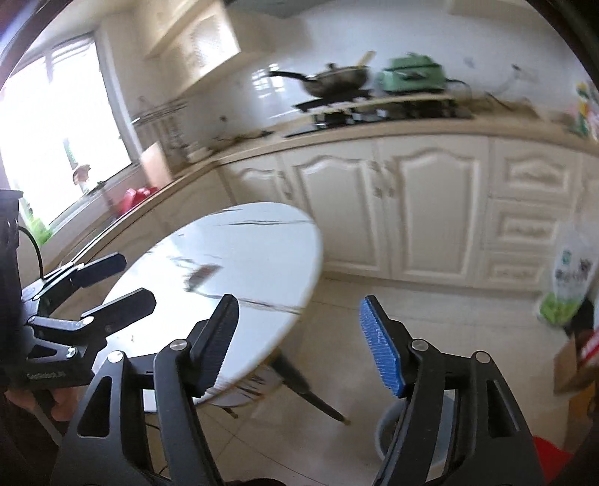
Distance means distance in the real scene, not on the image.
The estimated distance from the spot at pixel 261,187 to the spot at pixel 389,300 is 83.5 cm.
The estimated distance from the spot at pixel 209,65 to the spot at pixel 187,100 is 49.5 cm.
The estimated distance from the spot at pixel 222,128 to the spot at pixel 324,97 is 113.8 cm.
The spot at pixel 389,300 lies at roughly 105.2 cm from the camera.
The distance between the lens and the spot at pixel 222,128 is 164.7 cm.
